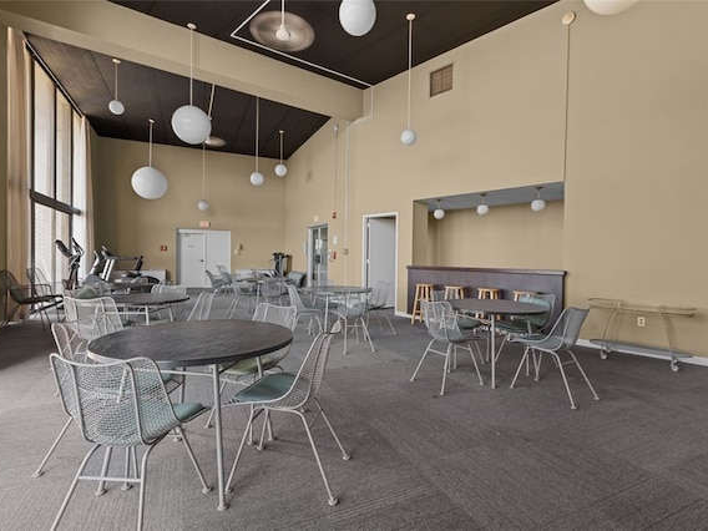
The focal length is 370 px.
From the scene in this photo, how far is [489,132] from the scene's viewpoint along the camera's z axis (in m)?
6.12

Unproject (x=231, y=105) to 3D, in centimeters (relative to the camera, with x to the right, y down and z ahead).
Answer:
(-278, -363, 831)

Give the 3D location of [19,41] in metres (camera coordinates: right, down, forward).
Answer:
(-5.31, -3.55, 5.79)

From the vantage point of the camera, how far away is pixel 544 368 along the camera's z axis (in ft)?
13.3

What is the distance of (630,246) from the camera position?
4.78m

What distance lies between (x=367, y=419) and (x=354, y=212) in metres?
6.49

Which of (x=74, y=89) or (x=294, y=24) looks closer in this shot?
(x=294, y=24)

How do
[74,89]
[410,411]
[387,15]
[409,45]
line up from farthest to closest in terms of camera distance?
[74,89]
[409,45]
[387,15]
[410,411]

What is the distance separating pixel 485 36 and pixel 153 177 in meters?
5.71

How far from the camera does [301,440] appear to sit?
2.44 meters

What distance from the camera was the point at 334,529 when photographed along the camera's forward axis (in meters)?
1.66

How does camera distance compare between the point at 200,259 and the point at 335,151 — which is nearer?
the point at 335,151

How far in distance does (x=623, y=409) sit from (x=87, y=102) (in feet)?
35.7

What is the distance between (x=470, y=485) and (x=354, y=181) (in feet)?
24.7

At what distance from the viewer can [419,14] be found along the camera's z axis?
17.7 feet

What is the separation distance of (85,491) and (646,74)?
6.70m

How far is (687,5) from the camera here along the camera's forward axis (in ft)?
14.0

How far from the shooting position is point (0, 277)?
5.14m

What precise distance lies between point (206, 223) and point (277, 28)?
758cm

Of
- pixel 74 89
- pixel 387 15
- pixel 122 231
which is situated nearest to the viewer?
pixel 387 15

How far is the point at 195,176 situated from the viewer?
11581 mm

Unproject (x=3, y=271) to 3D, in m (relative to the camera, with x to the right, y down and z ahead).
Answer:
(-5.06, 0.08, 5.26)
